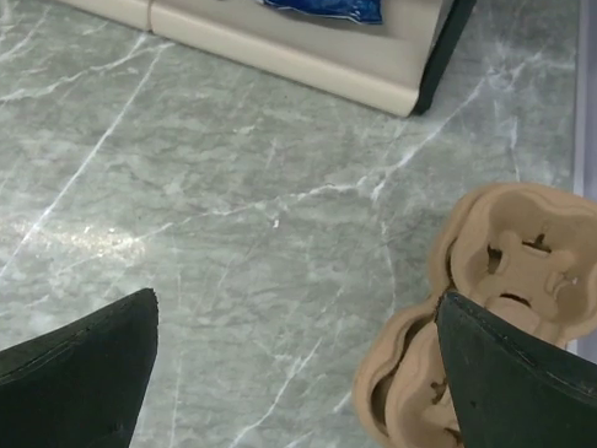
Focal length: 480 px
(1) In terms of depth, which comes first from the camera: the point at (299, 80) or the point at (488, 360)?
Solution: the point at (488, 360)
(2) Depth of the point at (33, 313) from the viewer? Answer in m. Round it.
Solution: approximately 0.36 m
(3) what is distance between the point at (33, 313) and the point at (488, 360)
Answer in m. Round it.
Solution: approximately 0.36 m
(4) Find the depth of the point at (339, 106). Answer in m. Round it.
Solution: approximately 0.42 m
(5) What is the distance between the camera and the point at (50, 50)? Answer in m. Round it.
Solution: approximately 0.40 m
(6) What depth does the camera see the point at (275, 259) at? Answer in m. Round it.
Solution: approximately 0.39 m
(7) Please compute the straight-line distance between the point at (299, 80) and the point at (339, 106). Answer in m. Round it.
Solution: approximately 0.04 m
